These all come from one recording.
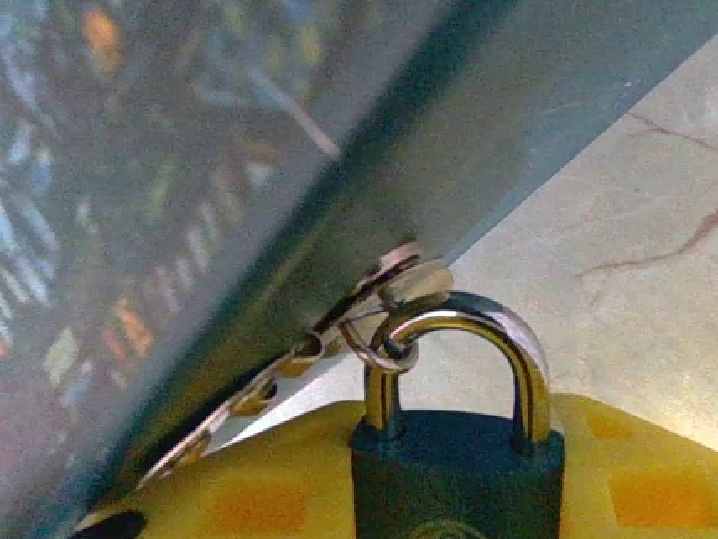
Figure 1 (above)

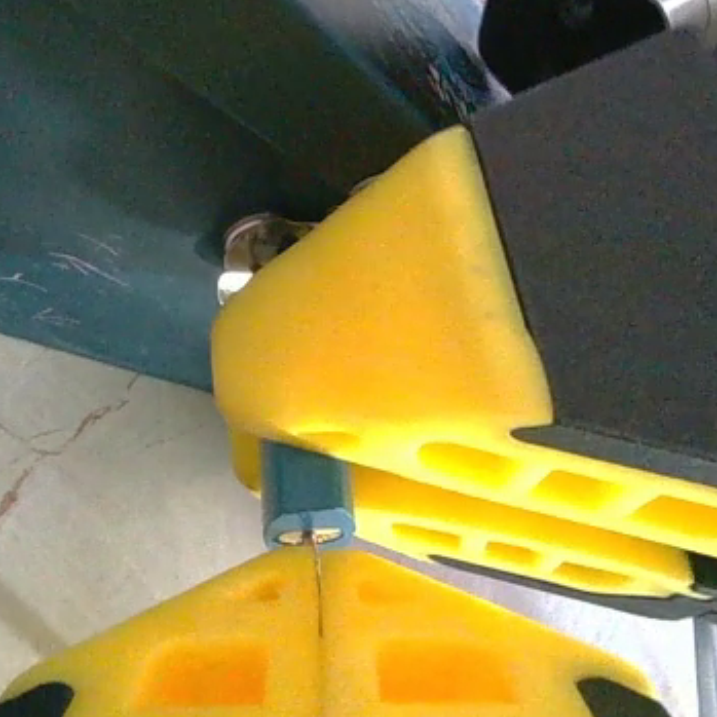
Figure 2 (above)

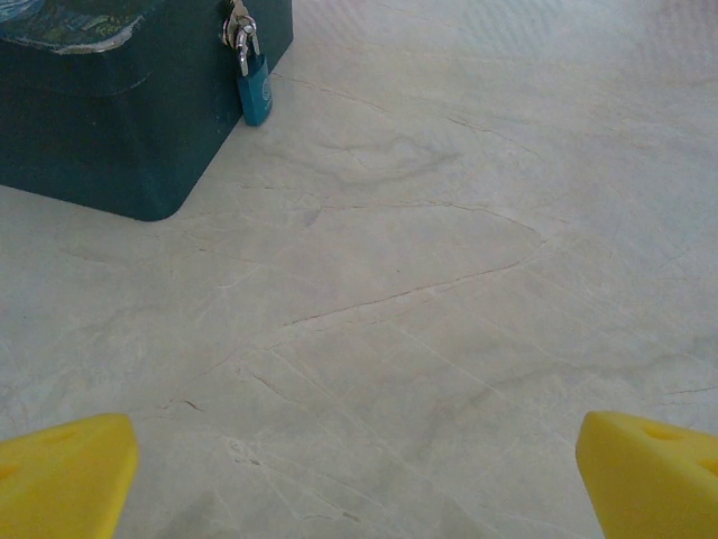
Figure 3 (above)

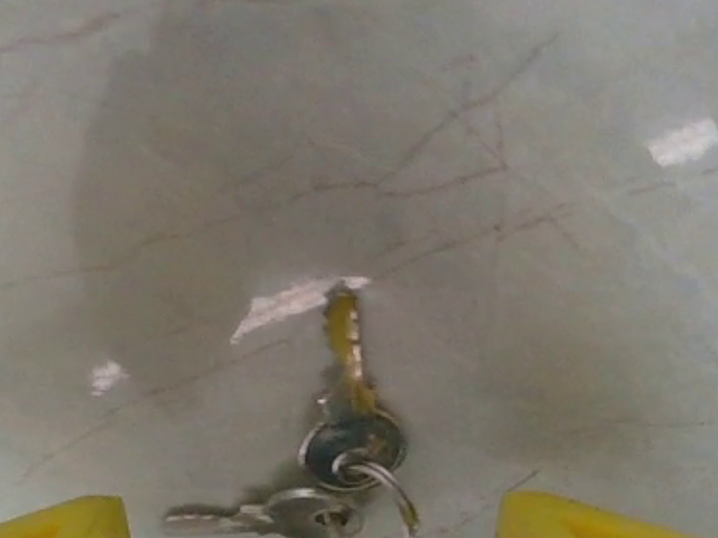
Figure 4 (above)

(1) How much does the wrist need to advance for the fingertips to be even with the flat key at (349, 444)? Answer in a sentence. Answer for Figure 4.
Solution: The flat key at (349, 444) is 1.1 centimeters ahead.
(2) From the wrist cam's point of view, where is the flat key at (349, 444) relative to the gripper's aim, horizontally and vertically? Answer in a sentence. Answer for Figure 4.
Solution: The move is 0.5 centimeters right and 0.4 centimeters up.
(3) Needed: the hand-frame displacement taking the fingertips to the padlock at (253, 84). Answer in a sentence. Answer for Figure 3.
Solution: Travel 4.7 centimeters left, 6.1 centimeters up and 15.5 centimeters forward.
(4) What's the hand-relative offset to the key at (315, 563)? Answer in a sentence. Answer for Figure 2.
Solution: Go 0.1 centimeters left, 0.9 centimeters up and 0.4 centimeters back.
